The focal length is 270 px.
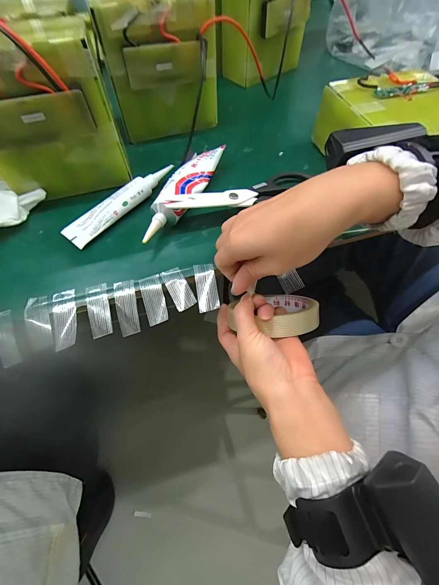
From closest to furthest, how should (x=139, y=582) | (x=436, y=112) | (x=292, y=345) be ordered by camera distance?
(x=292, y=345), (x=436, y=112), (x=139, y=582)

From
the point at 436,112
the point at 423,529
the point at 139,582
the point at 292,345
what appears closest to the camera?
the point at 423,529

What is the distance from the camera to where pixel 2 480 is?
364 millimetres

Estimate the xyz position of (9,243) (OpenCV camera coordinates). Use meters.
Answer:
(-0.236, -0.056, 0.301)

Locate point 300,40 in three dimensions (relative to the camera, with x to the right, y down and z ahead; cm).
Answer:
(15.8, -49.6, 52.6)

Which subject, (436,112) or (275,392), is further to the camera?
(436,112)

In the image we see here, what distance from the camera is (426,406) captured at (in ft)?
0.909

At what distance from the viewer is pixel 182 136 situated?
15.92 inches

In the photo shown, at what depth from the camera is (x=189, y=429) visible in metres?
0.869

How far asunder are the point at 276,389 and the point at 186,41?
0.398 m

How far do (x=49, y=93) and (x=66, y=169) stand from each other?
0.081 meters

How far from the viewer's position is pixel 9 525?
34.7 cm

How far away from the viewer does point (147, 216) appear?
1.051 feet

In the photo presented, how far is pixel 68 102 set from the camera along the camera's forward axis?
0.252m

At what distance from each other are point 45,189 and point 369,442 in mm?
494

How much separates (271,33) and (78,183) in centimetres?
40.3

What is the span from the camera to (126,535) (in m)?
0.733

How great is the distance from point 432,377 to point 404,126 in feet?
0.853

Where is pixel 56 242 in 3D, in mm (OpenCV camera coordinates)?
(-180, -55, 295)

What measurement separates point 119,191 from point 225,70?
0.380m

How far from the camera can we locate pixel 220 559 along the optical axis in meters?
0.703

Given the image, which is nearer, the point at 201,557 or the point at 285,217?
the point at 285,217

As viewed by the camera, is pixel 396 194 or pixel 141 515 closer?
pixel 396 194
